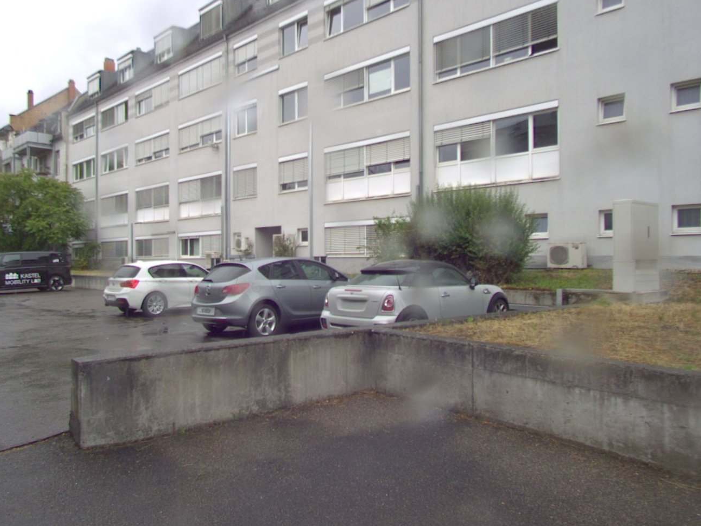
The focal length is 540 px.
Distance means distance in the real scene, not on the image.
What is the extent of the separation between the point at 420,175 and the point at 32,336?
1358 cm

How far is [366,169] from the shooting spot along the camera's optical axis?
21400 millimetres

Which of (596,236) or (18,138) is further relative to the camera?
(18,138)

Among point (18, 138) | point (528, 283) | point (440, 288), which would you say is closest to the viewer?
point (440, 288)

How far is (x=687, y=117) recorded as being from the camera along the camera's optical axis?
1466cm

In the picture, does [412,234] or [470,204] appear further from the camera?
[412,234]

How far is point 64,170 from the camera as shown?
4065 centimetres

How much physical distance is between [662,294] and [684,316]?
294 centimetres

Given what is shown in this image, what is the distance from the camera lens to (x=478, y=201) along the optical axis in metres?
13.2

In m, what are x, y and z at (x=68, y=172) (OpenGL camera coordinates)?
(-22.58, 7.05, -40.56)

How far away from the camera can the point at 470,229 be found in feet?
42.5

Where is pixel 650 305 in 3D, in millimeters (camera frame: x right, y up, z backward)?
(4517, -619, -8891)

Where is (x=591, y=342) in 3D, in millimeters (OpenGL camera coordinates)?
(2186, -699, -5294)

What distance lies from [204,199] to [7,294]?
10777 mm

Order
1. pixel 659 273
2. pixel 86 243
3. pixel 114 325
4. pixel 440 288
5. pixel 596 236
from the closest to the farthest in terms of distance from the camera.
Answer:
pixel 440 288 < pixel 659 273 < pixel 114 325 < pixel 596 236 < pixel 86 243

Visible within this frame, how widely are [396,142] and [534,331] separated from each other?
15.3 m

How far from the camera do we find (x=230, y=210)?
26800 millimetres

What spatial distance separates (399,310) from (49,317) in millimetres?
10262

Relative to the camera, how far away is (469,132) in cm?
1851

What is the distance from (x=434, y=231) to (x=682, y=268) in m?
6.48

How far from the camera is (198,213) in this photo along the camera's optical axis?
95.2 ft

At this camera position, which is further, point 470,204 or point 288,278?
point 470,204

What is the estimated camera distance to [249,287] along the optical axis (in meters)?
9.50
